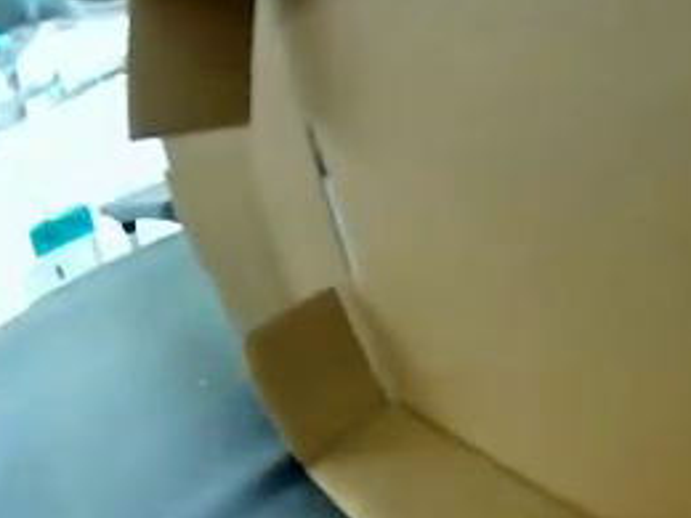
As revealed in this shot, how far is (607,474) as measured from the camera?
0.319 feet

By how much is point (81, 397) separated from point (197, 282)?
0.156 meters

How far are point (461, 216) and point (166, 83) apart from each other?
85 mm

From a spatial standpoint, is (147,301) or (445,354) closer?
(445,354)

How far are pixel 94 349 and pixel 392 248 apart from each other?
10.63 inches

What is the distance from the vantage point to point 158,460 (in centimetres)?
18.8

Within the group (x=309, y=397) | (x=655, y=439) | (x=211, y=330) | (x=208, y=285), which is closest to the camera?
(x=655, y=439)

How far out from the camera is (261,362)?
0.159 meters

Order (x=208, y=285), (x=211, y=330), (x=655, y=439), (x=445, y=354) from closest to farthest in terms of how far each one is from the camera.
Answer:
(x=655, y=439), (x=445, y=354), (x=211, y=330), (x=208, y=285)

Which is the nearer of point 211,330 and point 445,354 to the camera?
point 445,354

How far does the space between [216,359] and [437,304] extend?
0.159m

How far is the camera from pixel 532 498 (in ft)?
0.395

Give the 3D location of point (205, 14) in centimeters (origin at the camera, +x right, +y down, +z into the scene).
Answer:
(-4.0, -6.5, 13.6)

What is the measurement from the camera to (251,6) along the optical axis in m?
0.142

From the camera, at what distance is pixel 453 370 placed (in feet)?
0.447

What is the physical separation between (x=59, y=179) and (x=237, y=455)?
2.822 meters

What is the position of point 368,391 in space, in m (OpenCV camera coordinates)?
(0.007, 0.042, 0.173)

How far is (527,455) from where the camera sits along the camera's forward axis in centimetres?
12.1

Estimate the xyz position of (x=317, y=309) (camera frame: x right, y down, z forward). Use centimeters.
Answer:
(-0.9, 1.5, 16.8)

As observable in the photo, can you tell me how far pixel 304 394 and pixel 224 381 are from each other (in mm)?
87

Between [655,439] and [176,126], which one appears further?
[176,126]

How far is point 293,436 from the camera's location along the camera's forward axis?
0.160 metres

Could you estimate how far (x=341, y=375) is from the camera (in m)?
0.169
